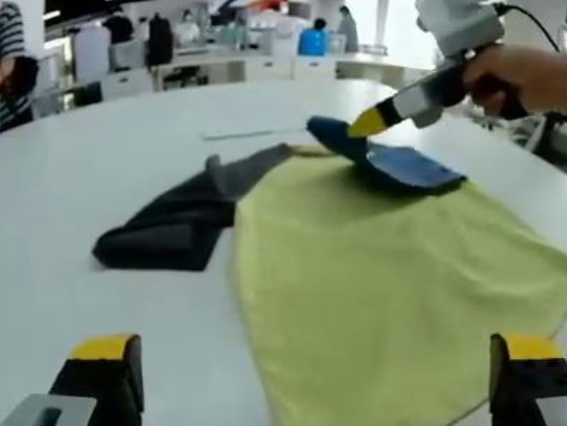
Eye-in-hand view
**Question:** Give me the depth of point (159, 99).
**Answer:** 83.6 cm

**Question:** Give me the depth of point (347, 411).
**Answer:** 15.7 cm

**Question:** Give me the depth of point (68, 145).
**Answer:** 55.6 cm

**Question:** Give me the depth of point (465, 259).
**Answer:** 26.0 cm

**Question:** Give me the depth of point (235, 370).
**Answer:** 18.8 cm

